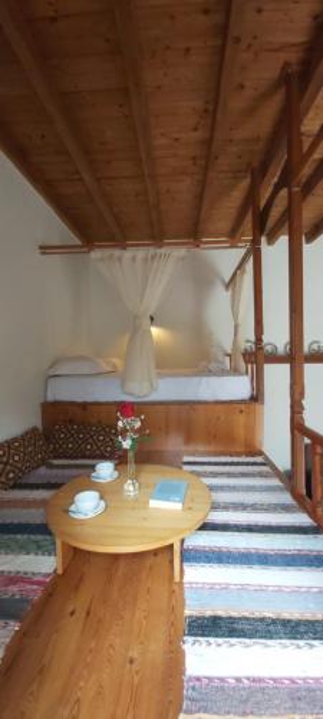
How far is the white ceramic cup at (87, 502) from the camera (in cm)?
178.9
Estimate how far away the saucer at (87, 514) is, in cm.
176.4
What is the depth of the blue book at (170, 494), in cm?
194.4
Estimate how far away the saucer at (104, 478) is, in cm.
218.2
